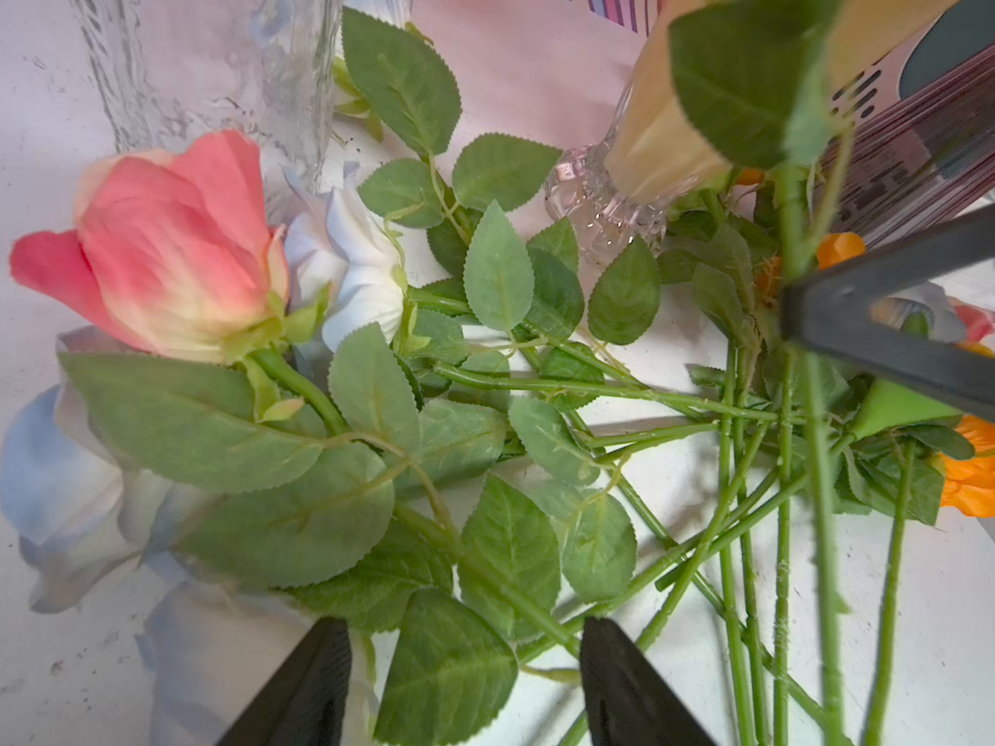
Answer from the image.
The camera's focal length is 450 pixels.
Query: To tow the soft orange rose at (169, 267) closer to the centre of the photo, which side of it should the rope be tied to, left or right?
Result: Right
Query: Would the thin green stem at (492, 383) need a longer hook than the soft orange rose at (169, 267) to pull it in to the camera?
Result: Yes
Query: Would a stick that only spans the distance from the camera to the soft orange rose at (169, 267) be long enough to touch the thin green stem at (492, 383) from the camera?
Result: No
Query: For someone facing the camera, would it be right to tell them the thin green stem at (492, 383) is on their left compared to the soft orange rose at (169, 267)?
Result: Yes
